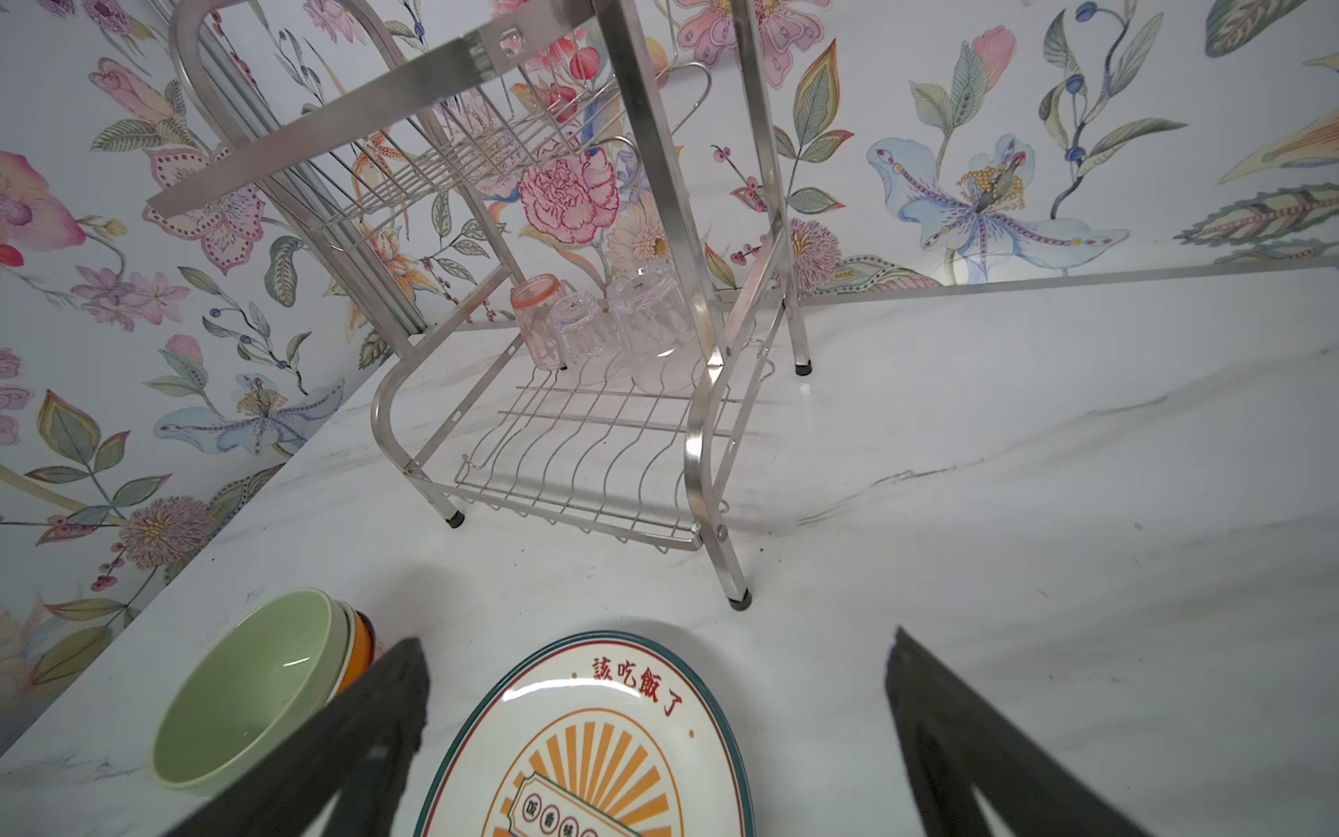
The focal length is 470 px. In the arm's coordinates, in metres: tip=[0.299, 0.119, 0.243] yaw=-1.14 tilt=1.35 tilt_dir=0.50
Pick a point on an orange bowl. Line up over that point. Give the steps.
Orange bowl: pixel (359, 646)
Going straight down, the gripper lands: below the image
Gap right in the image: about -0.270 m
Gap up in the image: about 0.110 m
Image right, in the arm's axes = (cos(yaw), sin(yaw)) = (cos(-1.14), sin(-1.14)) = (0.418, -0.909)
Image up, in the arm's axes = (-sin(yaw), cos(yaw)) = (0.909, 0.418)
Move = gap right * image right + gap up * image up = -0.270 * (0.418, -0.909) + 0.110 * (0.909, 0.418) = (-0.013, 0.291) m
Target = tip + move = (0.299, 0.119) + (-0.013, 0.291) = (0.286, 0.410) m
Distance to move = sqrt((-0.013)^2 + 0.291^2) = 0.291 m
Already lined up (within 0.02 m)? 0.291 >= 0.02, so no
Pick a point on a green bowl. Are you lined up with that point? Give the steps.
Green bowl: pixel (246, 696)
Going straight down, the gripper lands: below the image
Gap right in the image: about -0.363 m
Gap up in the image: about 0.092 m
Image right, in the arm's axes = (cos(yaw), sin(yaw)) = (cos(-1.14), sin(-1.14)) = (0.418, -0.909)
Image up, in the arm's axes = (-sin(yaw), cos(yaw)) = (0.909, 0.418)
Move = gap right * image right + gap up * image up = -0.363 * (0.418, -0.909) + 0.092 * (0.909, 0.418) = (-0.068, 0.368) m
Target = tip + move = (0.299, 0.119) + (-0.068, 0.368) = (0.231, 0.487) m
Distance to move = sqrt((-0.068)^2 + 0.368^2) = 0.374 m
Lined up (within 0.02 m)? 0.374 >= 0.02, so no
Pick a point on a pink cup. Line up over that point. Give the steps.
Pink cup: pixel (535, 319)
Going straight down, the gripper lands: below the image
Gap right in the image: about -0.160 m
Gap up in the image: about 0.388 m
Image right, in the arm's axes = (cos(yaw), sin(yaw)) = (cos(-1.14), sin(-1.14)) = (0.418, -0.909)
Image up, in the arm's axes = (-sin(yaw), cos(yaw)) = (0.909, 0.418)
Move = gap right * image right + gap up * image up = -0.160 * (0.418, -0.909) + 0.388 * (0.909, 0.418) = (0.286, 0.308) m
Target = tip + move = (0.299, 0.119) + (0.286, 0.308) = (0.585, 0.427) m
Distance to move = sqrt(0.286^2 + 0.308^2) = 0.420 m
Already lined up (within 0.02 m)? 0.420 >= 0.02, so no
